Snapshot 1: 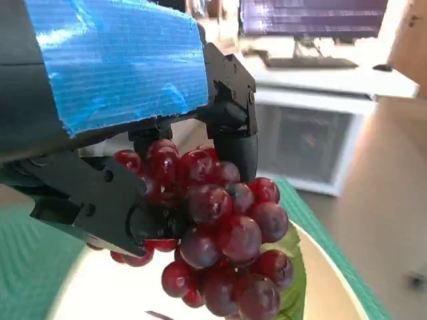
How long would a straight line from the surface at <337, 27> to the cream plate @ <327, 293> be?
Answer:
1.118 m.
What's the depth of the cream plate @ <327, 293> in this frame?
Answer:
0.220 m.
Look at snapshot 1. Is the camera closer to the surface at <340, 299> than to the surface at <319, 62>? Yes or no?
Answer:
Yes.
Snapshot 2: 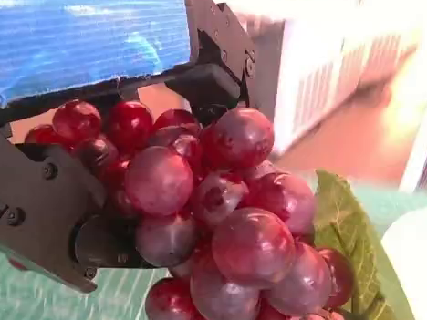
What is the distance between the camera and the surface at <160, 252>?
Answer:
0.096 m.
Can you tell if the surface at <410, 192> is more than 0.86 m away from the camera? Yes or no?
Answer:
No.
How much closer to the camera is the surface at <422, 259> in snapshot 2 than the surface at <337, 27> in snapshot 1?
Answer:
0.803 m.
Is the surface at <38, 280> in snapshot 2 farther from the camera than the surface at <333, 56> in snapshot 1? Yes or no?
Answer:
No.
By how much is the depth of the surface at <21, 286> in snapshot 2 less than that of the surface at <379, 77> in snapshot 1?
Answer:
0.750 m.
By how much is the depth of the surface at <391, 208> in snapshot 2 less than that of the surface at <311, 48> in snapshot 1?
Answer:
0.847 m.
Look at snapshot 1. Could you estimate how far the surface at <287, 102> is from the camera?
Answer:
1.065 m.
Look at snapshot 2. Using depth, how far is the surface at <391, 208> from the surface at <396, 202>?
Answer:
0.012 m.
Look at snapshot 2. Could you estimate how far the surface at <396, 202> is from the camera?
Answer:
0.340 m.
